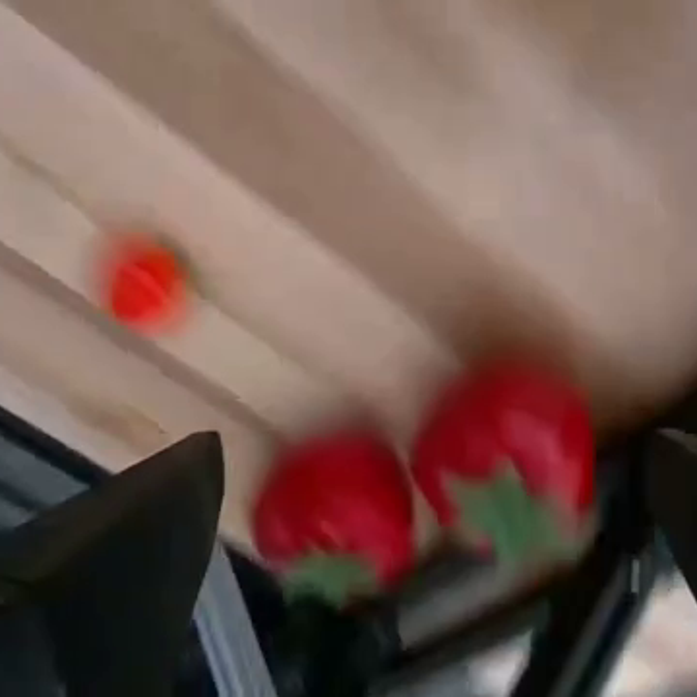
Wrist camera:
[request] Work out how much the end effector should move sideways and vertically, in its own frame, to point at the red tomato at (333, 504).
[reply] Left: 0.032 meters, down: 0.087 meters.
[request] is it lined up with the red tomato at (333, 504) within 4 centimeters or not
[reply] No.
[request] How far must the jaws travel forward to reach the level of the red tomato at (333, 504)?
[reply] About 0.114 meters.
